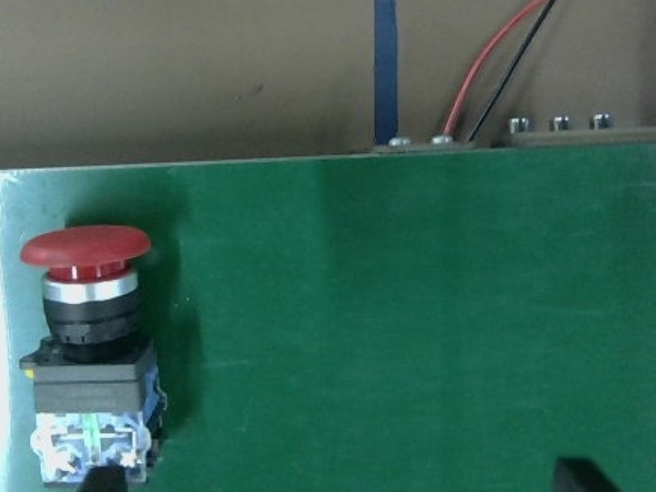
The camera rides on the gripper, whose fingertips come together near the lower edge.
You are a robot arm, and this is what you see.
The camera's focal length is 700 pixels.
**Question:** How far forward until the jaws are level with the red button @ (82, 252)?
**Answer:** To be level with the red button @ (82, 252), the gripper must still advance 6.6 cm.

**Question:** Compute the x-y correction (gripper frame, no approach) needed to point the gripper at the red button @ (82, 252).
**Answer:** To center the red button @ (82, 252) on the tool axis, the gripper moves 7.6 cm to the left and 4.2 cm up.

